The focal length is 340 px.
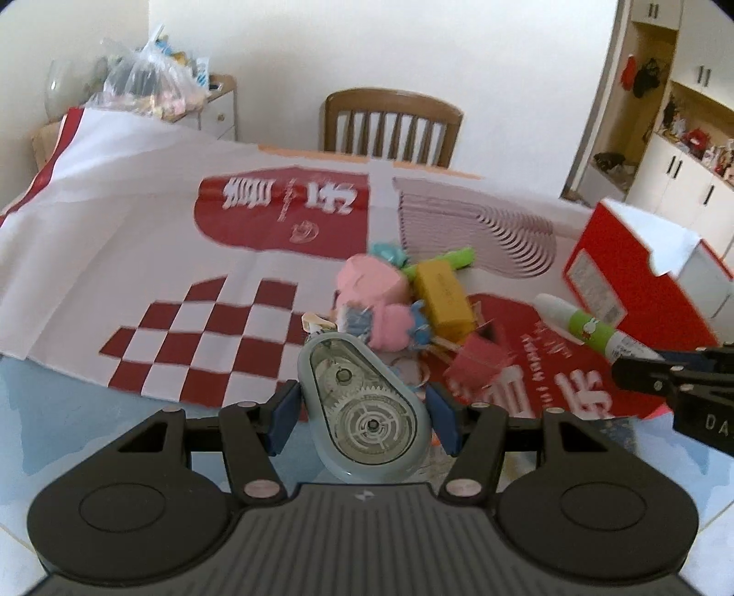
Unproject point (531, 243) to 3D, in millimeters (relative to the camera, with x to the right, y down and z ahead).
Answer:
(218, -81, 400)

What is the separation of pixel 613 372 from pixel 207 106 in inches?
40.44

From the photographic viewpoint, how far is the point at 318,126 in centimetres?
107.0

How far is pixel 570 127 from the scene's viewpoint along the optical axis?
1.01m

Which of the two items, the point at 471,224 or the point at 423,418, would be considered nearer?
the point at 423,418

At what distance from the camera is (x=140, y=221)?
0.35 m

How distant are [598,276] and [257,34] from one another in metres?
1.16

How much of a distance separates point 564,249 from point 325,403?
0.41 meters

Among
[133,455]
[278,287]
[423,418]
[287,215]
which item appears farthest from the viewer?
[287,215]

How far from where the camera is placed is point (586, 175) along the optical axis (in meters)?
2.44

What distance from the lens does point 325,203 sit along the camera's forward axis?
40.1 cm

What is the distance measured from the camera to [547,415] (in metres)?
0.09

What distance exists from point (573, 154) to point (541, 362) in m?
1.27

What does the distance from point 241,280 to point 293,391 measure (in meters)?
0.19

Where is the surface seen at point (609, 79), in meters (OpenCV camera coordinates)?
(2.069, -1.897, 1.829)

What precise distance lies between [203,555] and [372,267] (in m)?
0.27

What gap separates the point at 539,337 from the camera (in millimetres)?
282

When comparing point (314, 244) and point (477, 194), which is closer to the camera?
point (314, 244)

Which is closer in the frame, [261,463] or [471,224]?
[261,463]

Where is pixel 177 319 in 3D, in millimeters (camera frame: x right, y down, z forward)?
(-152, 11, 254)

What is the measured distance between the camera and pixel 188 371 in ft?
0.72

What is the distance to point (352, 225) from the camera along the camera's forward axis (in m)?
0.38

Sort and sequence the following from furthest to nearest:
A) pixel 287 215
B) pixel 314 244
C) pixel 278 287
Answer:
pixel 287 215 → pixel 314 244 → pixel 278 287
